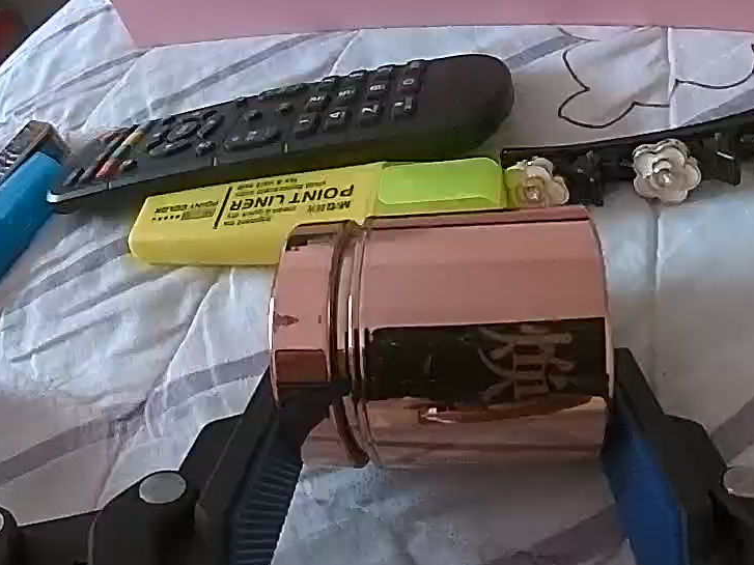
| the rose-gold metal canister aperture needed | 51 millimetres |
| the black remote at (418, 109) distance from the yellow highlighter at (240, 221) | 54 millimetres |
